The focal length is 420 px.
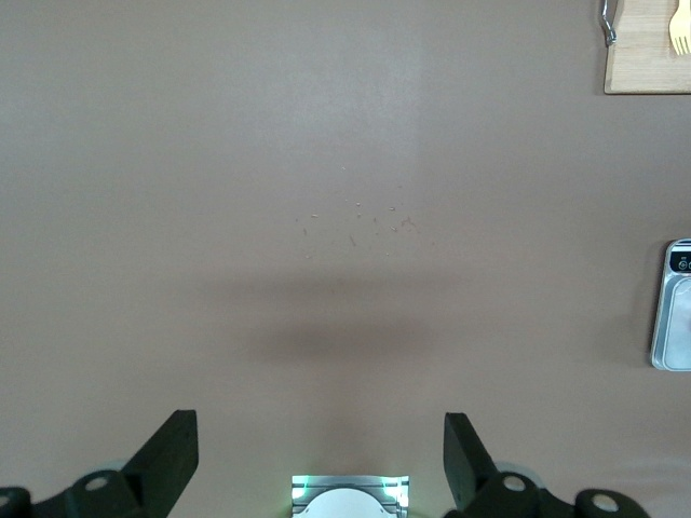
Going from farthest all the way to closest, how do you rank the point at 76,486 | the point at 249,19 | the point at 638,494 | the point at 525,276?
the point at 638,494 > the point at 525,276 > the point at 249,19 > the point at 76,486

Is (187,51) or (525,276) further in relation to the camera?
(525,276)

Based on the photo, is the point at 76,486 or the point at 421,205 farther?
the point at 421,205

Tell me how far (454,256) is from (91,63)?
1.845ft

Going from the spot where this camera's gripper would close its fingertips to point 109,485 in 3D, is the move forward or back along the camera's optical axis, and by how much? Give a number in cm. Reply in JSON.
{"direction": "back", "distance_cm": 6.1}

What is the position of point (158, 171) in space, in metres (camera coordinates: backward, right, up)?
(-0.583, -0.267, 0.130)

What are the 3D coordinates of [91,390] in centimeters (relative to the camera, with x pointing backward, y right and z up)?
(-65.8, -40.9, -20.1)

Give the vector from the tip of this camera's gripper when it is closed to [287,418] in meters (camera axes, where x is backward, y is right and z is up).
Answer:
(-0.508, -0.088, -0.187)

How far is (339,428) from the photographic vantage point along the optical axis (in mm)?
677

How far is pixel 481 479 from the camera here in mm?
113

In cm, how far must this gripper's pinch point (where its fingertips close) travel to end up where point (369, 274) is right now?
45.9

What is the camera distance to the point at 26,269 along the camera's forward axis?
61.4 centimetres

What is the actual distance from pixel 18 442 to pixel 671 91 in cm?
111.0

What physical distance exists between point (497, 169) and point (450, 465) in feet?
1.714

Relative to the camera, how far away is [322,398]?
0.664m

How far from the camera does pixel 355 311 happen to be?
0.632 m

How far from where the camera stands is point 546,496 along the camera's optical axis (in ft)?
0.339

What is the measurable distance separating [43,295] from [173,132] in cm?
31.9

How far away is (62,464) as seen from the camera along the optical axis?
688 mm

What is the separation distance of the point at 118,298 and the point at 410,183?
465mm

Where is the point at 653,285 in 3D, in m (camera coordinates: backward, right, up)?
(-0.627, 0.461, -0.033)

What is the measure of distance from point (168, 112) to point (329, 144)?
22.3 cm

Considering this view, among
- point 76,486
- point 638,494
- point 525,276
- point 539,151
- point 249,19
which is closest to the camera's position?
point 76,486

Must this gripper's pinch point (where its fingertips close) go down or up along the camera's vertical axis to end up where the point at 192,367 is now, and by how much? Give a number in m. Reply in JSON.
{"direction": "down", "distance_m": 0.100}

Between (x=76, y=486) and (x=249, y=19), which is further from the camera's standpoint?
(x=249, y=19)

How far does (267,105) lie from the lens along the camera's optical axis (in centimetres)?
56.5

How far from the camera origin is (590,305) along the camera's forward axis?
0.633m
